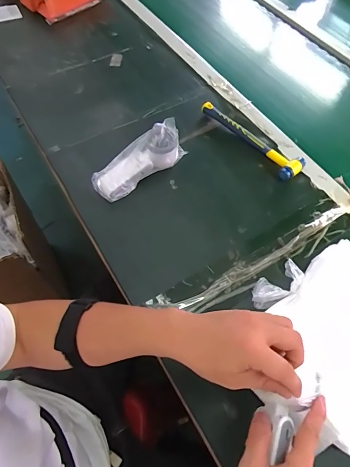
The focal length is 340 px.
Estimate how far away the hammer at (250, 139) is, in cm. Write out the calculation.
Opposite edges: (201, 110), (301, 171)
True span across the line of sight ≈ 23.6 cm
Span in pixels = √((301 - 201)² + (171 - 110)²) = 117 px
Depth = focal length · true span / span in pixels = 340 · 23.6 / 117 = 68.6 cm
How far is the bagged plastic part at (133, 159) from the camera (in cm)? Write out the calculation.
Opposite edges: (99, 194), (178, 131)
True span across the line of sight ≈ 18.7 cm
Span in pixels = √((178 - 99)² + (194 - 131)²) = 101 px
Depth = focal length · true span / span in pixels = 340 · 18.7 / 101 = 63.0 cm
